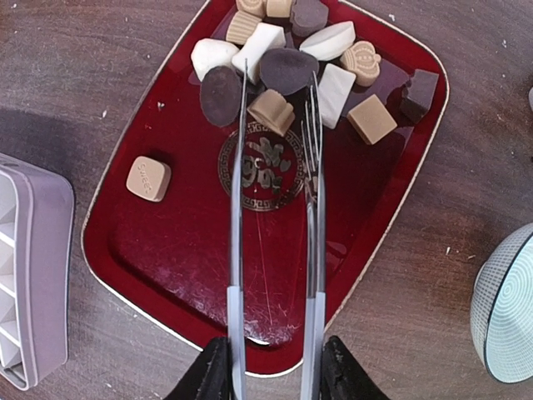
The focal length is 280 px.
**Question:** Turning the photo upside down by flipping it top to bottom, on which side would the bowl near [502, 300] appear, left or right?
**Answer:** right

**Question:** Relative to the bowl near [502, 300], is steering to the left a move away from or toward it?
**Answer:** away from

